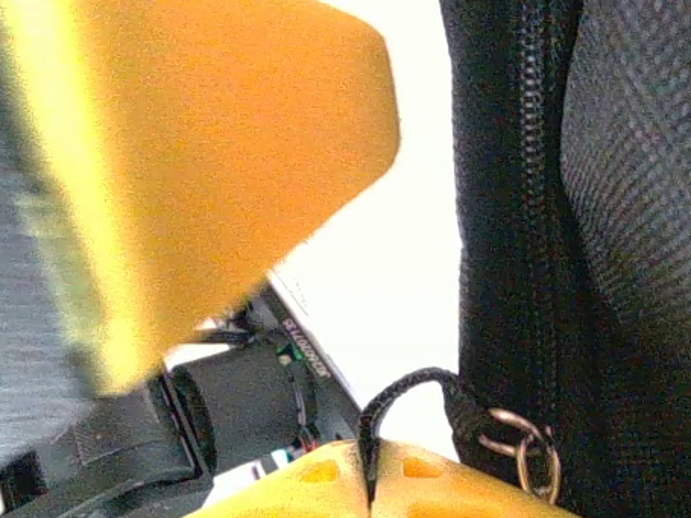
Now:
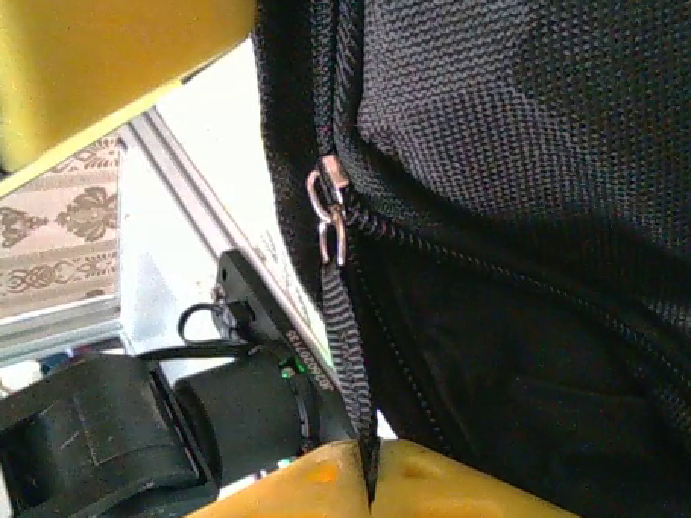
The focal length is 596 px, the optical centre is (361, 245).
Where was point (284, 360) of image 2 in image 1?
[282, 348]
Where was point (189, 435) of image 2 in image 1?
[185, 423]
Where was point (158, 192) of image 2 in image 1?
hidden
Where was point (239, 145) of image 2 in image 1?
hidden
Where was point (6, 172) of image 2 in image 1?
moved
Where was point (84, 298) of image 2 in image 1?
hidden
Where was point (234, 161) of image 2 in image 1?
hidden
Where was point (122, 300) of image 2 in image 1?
hidden
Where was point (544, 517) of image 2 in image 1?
on the gripper
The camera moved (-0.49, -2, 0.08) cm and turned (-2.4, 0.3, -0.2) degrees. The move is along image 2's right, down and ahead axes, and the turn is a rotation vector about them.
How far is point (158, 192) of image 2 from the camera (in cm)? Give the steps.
Match in image 1: hidden, so can't triangulate
Estimated depth ≈ 48.0 cm
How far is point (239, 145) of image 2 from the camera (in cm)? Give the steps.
Match in image 1: hidden, so can't triangulate
Estimated depth ≈ 35.4 cm
